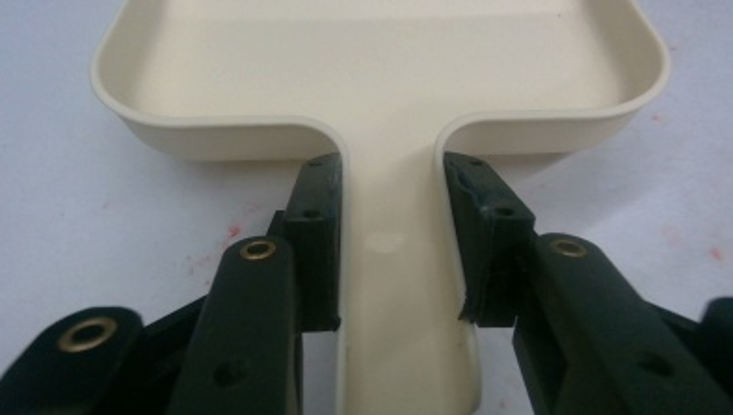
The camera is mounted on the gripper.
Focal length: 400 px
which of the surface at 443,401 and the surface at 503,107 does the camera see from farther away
the surface at 503,107
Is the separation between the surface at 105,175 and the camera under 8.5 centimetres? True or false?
false
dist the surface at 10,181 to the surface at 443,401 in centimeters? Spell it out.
seventeen centimetres
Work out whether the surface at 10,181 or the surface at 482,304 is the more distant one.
the surface at 10,181
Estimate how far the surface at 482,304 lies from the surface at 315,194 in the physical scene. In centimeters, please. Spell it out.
four centimetres
